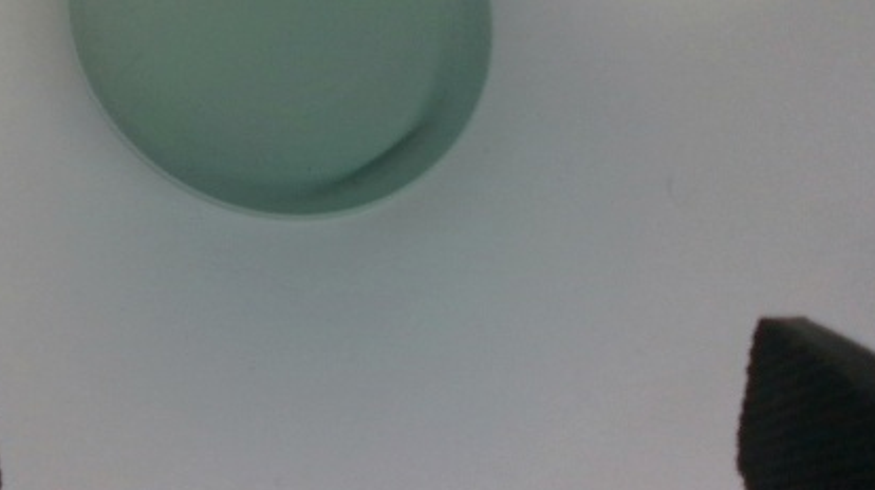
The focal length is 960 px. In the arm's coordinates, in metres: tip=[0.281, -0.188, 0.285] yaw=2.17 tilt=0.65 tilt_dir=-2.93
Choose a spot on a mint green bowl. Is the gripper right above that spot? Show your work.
Mint green bowl: pixel (284, 34)
Going straight down, the gripper lands at: (152, 413)
Error right in the image ≈ 0.058 m
Error up in the image ≈ 0.165 m
Image right, in the arm's axes = (cos(yaw), sin(yaw)) = (cos(2.17), sin(2.17)) = (-0.564, 0.826)
Image up, in the arm's axes = (-sin(yaw), cos(yaw)) = (-0.826, -0.564)
Move = error right × image right + error up × image up = 0.058 × (-0.564, 0.826) + 0.165 × (-0.826, -0.564) = (-0.169, -0.045) m
Goal = tip + move = (0.281, -0.188) + (-0.169, -0.045) = (0.112, -0.233) m
Distance to move = √((-0.169)² + (-0.045)²) = 0.175 m
Lined up (within 0.02 m)? 0.175 ≥ 0.02, so no
